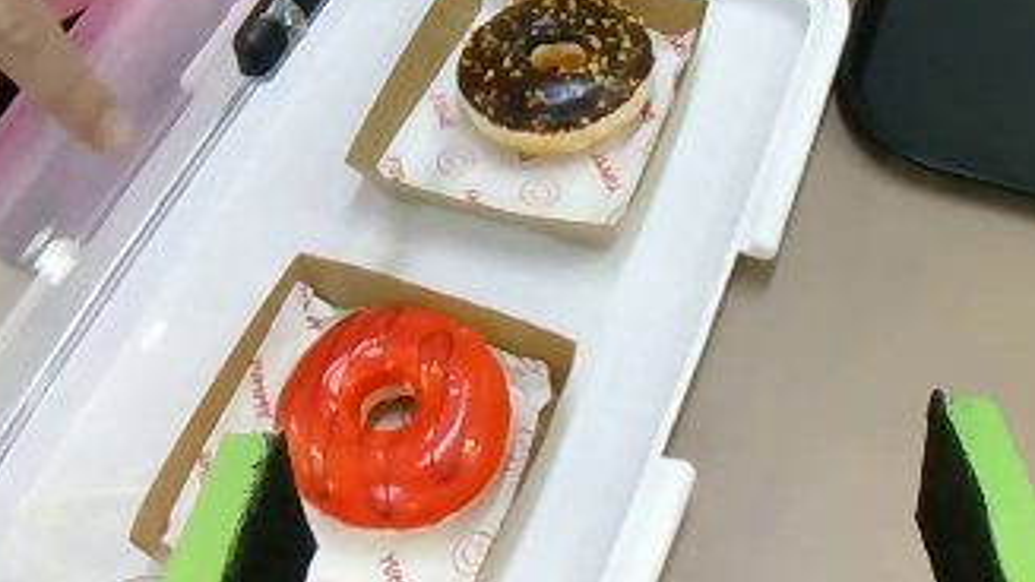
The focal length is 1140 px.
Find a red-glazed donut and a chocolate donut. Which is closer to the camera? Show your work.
Red-glazed donut: at (406, 476), depth ≈ 40.4 cm
Chocolate donut: at (561, 64), depth ≈ 53.6 cm
Comparison: 40.4 < 53.6
Answer: red-glazed donut
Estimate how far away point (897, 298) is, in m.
0.473
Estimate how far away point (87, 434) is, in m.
0.465
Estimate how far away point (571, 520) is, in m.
0.423
